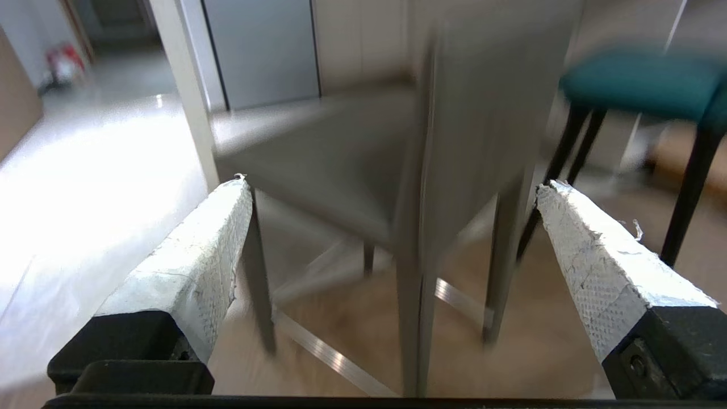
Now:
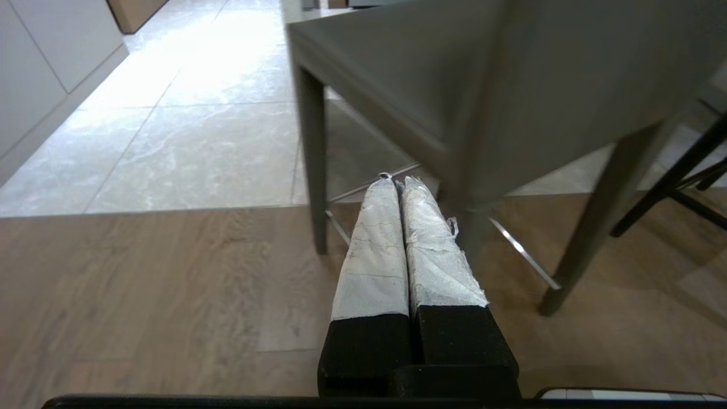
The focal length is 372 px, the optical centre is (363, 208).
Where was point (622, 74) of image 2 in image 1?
[496, 154]
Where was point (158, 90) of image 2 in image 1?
[37, 230]
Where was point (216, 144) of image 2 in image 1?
[124, 273]
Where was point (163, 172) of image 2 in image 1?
[66, 319]
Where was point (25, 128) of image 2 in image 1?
out of view
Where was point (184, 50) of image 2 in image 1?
[61, 181]
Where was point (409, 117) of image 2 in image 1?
[355, 214]
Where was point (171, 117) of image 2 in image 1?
[61, 256]
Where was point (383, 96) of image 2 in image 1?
[326, 200]
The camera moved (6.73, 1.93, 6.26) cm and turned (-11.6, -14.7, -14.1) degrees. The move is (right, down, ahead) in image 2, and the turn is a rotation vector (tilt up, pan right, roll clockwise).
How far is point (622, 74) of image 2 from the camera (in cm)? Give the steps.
Same point in image 1: (496, 154)
Lens distortion: small
Corrected for the turn = (496, 154) rotated by (11.6, 14.7, 14.1) degrees = (649, 115)
Shift in y = 115 - 74 = 41 px
Pixels from centre = 115 - 208 = -93 px
Depth = (focal length * move down - pixels from centre * move ahead) / shift = (372 * 1.93 - (-93) * 6.26) / 41 = (717.96 - (-582.18)) / 41 = 1300.14 / 41 = 31.7 cm
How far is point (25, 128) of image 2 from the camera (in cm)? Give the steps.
Same point in image 1: out of view, so can't triangulate
Depth ≈ 123.2 cm
